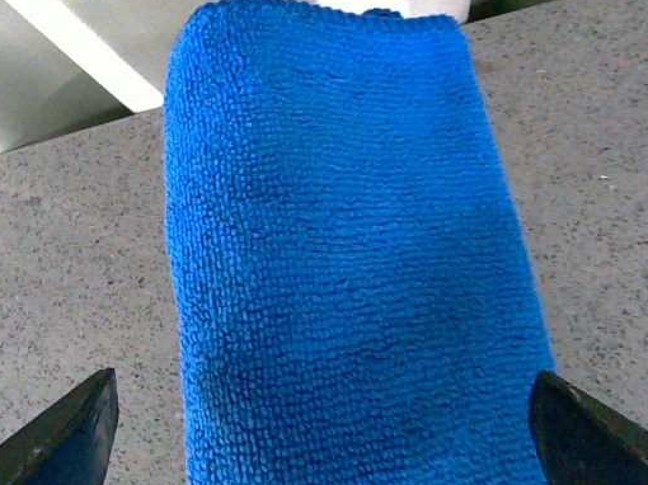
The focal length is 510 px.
In the pointing direction, the distance still to close between the jaws and the towel at (348, 304) is 1.0 inches.
From the hand camera's perspective, the towel at (348, 304) is offset from the gripper centerline by 0.2 inches up.
The sideways correction needed to align the end effector with the towel at (348, 304) is 0.4 inches to the right.
